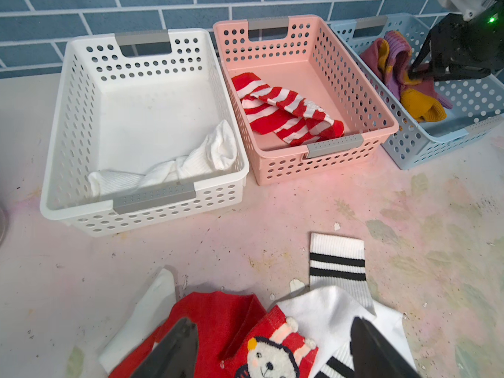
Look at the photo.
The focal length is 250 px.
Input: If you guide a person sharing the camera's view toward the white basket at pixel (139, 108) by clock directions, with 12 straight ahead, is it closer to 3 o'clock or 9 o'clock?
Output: 9 o'clock
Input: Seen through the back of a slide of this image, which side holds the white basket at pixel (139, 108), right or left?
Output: right
